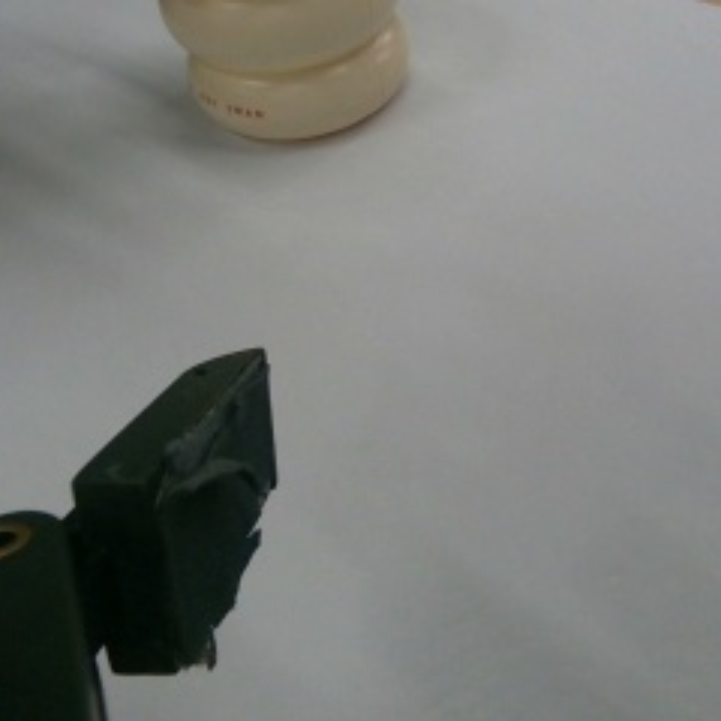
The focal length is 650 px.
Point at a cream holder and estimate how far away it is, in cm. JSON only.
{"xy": [298, 61], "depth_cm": 25.9}
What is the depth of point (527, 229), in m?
0.248
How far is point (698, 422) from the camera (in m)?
0.193
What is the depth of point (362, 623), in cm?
16.5
